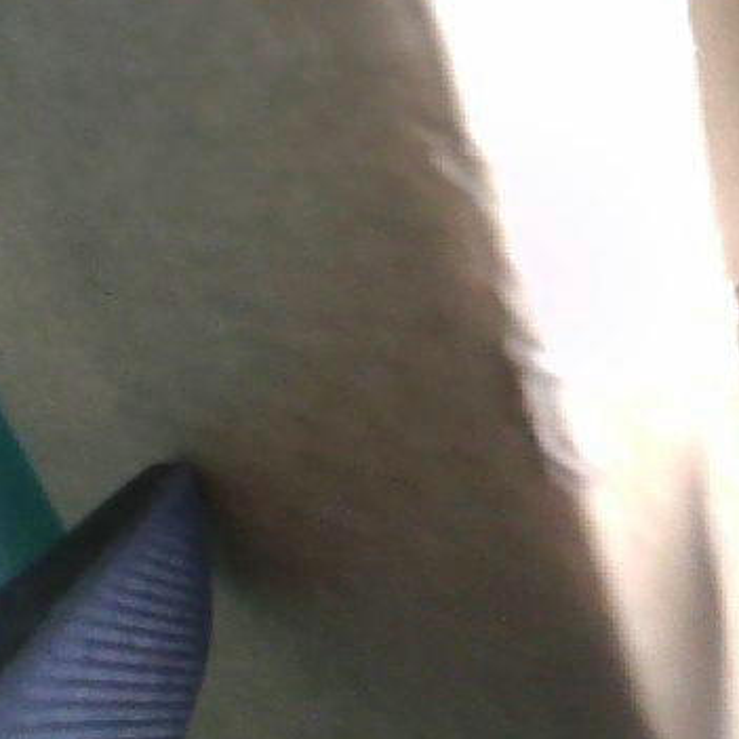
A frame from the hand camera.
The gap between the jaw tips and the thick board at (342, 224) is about 4.8cm.
